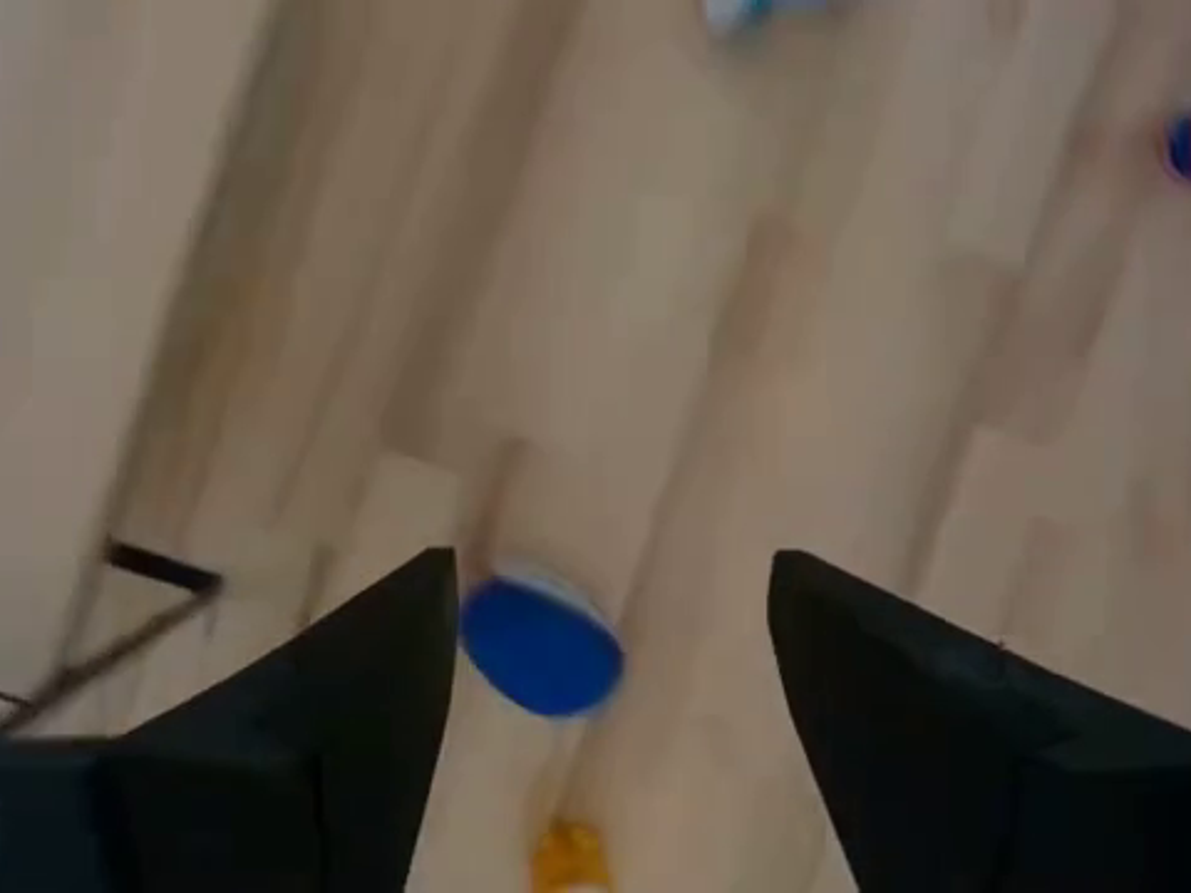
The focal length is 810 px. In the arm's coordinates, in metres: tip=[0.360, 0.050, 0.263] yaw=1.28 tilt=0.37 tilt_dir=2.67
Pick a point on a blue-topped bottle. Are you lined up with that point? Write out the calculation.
Blue-topped bottle: pixel (542, 648)
Spot straight below the gripper: (539, 504)
Gap right in the image ≈ -0.003 m
Gap up in the image ≈ -0.049 m
Image right, in the arm's axes = (cos(yaw), sin(yaw)) = (cos(1.28), sin(1.28)) = (0.287, 0.958)
Image up, in the arm's axes = (-sin(yaw), cos(yaw)) = (-0.958, 0.287)
Move = gap right × image right + gap up × image up = -0.003 × (0.287, 0.958) + (-0.049) × (-0.958, 0.287) = (0.046, -0.017) m
Goal = tip + move = (0.360, 0.050) + (0.046, -0.017) = (0.406, 0.033) m
Length of the move = √(0.046² + (-0.017)²) = 0.049 m
Lined up (within 0.02 m)? 0.049 ≥ 0.02, so no
